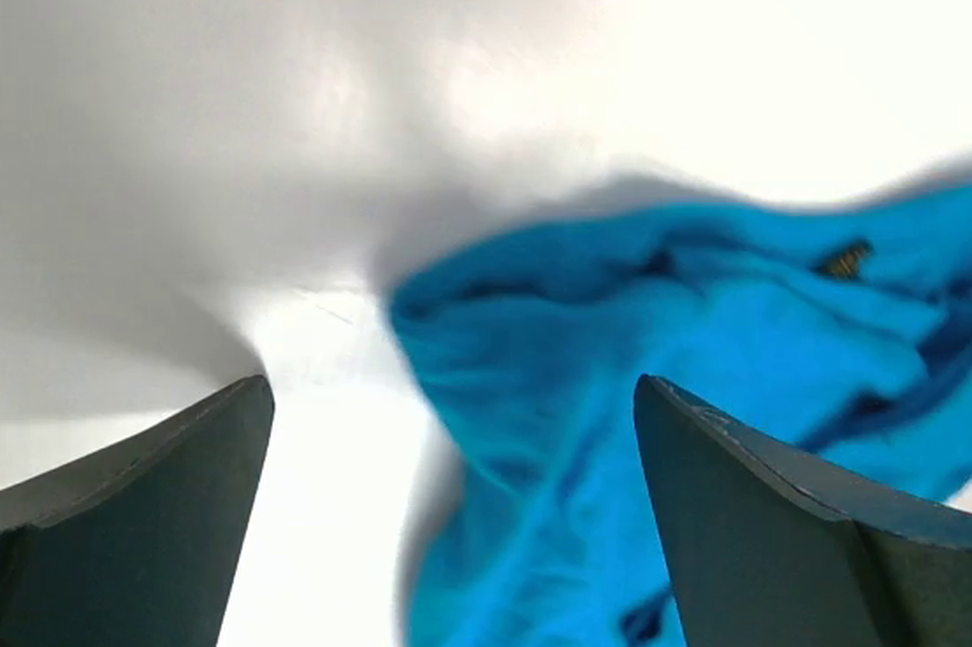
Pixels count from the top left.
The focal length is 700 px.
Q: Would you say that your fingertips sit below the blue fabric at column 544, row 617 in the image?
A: No.
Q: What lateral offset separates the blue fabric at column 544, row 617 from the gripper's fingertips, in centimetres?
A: It's 3.2cm to the right.
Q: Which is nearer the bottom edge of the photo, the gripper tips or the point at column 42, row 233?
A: The gripper tips are closer to the bottom edge than the point at column 42, row 233.
